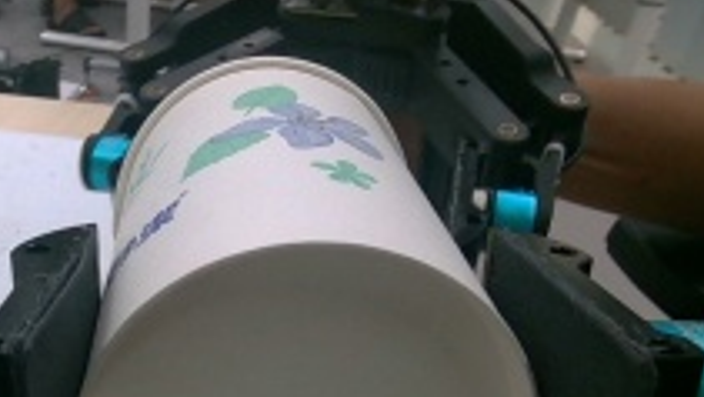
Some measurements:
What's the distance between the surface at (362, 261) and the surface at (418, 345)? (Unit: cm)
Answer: 1.2 centimeters.
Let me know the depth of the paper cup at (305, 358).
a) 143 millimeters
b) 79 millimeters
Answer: b
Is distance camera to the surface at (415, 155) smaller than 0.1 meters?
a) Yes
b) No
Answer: b
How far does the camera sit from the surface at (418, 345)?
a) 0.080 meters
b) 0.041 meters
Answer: a
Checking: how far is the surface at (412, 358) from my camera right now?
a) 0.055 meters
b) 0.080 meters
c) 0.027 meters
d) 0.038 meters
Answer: b
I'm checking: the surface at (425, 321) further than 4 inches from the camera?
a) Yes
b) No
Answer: b
